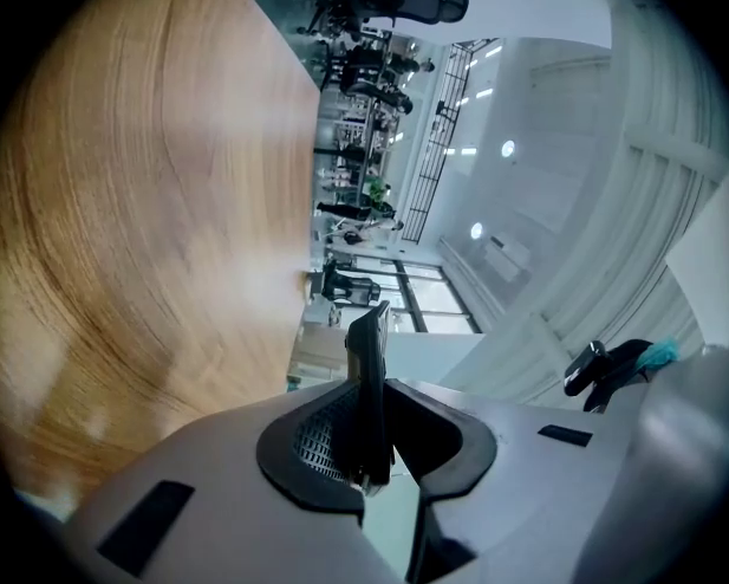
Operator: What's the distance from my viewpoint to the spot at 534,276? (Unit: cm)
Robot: The depth is 132.3 centimeters.
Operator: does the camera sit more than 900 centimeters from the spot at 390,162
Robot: No
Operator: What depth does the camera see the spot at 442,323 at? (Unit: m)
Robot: Looks like 4.438 meters.
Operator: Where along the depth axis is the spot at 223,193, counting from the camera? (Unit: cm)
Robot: The depth is 21.5 centimeters.
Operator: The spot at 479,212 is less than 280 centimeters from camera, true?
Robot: No
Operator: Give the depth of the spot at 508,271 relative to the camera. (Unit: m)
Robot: 4.176 meters.
